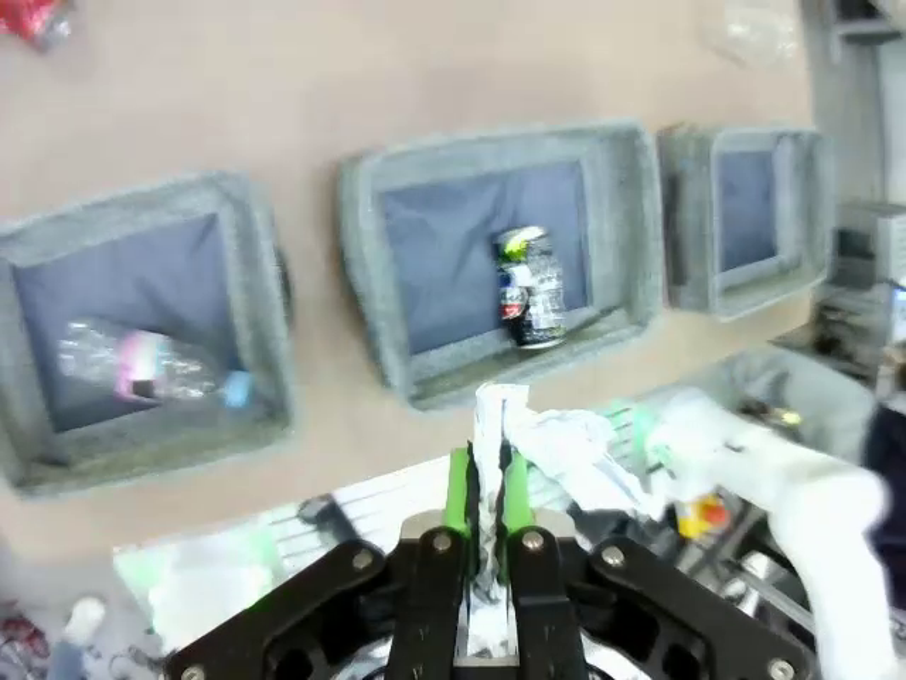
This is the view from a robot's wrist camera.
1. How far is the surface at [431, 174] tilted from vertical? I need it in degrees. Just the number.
75
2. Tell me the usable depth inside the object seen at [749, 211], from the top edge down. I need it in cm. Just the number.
8.1
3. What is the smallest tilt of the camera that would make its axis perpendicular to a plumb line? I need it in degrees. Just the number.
64
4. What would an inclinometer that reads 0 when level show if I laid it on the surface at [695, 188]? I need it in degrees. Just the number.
87
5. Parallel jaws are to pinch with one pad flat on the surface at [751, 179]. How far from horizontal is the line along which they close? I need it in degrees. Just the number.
90
